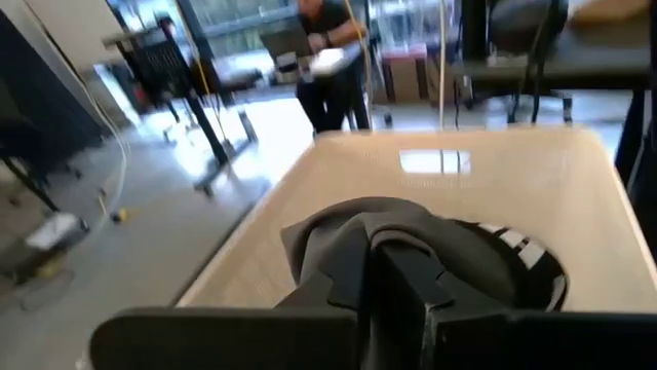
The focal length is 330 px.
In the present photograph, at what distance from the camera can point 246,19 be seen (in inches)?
123.39

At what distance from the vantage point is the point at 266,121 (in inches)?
139.53

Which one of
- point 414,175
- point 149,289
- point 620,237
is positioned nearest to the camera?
point 620,237

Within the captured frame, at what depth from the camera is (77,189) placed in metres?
3.298

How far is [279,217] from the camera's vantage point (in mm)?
344

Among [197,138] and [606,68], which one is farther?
[197,138]

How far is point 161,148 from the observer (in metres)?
3.646

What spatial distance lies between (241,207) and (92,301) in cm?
102.9

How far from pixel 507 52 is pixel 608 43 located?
0.511 feet

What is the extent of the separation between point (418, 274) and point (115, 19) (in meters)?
4.079

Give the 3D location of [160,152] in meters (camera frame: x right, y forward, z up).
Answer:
(-1.835, 3.546, 0.379)

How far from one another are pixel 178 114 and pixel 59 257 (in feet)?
6.788

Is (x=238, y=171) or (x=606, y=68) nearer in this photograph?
(x=606, y=68)

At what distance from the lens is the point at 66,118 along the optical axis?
11.789 ft

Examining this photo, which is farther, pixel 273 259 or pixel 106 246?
pixel 106 246

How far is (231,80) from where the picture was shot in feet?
6.395

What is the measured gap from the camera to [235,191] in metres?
2.536

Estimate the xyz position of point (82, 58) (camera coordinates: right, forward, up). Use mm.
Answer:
(-2640, 3482, 1376)

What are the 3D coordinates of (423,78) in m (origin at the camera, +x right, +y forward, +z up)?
(0.728, 2.628, 0.867)

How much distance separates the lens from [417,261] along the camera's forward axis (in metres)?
0.079

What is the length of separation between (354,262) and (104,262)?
2684mm

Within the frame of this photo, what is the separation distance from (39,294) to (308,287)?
2.862 m

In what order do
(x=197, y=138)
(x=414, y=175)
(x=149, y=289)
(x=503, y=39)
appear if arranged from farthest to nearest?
(x=197, y=138) > (x=149, y=289) > (x=503, y=39) > (x=414, y=175)
